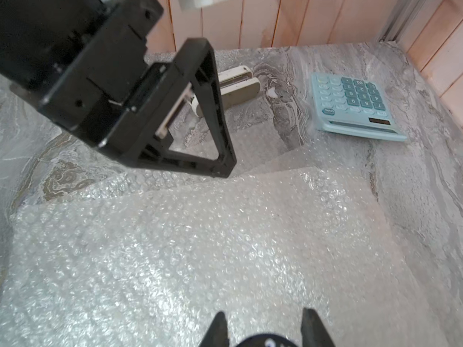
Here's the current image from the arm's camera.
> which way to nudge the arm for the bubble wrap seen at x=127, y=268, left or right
left
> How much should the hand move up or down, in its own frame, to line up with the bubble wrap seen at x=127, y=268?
Down: 9.6cm
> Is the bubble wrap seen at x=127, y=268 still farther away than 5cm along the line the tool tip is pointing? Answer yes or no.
Yes
